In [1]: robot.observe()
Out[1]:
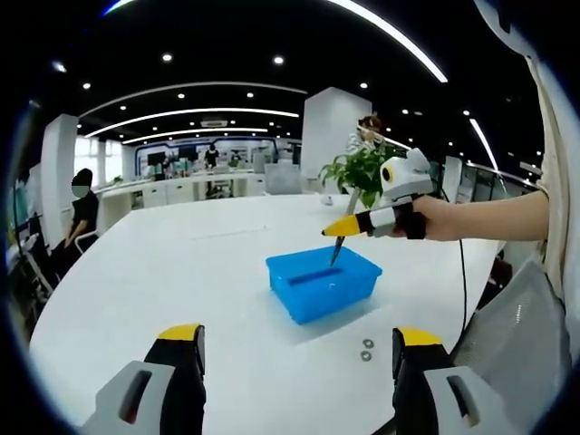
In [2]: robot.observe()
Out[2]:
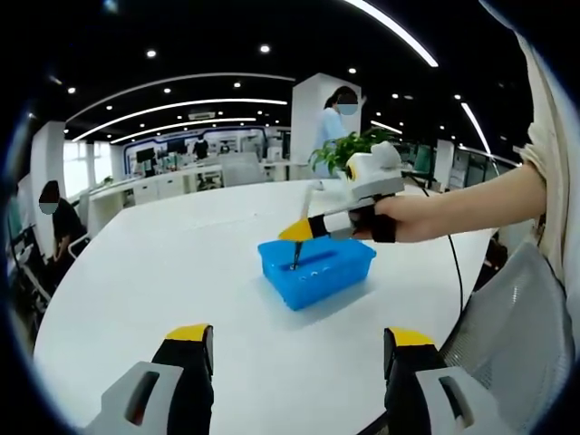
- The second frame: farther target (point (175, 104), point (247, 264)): point (175, 104)
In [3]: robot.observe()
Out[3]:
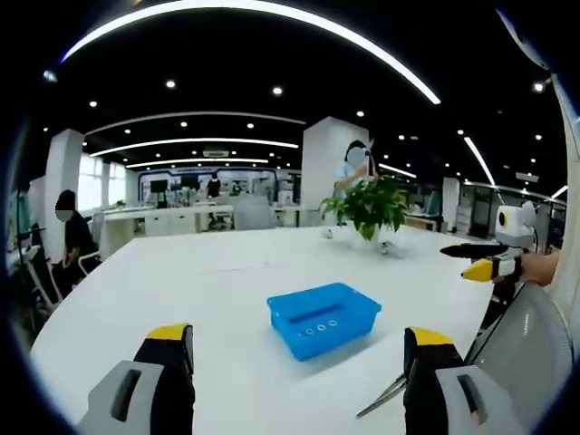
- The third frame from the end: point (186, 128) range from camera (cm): 407.1
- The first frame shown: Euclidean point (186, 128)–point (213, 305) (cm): 585.1
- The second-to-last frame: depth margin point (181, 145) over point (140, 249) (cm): 362.5
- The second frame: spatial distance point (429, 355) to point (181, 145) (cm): 569.5
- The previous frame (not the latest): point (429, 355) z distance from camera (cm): 6.2
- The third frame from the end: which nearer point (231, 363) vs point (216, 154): point (231, 363)
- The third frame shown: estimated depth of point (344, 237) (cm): 105.8
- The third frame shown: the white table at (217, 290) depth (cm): 42.2
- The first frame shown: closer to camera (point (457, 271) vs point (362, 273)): point (362, 273)
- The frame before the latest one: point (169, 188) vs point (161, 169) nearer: point (169, 188)
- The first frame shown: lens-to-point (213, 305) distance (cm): 26.6
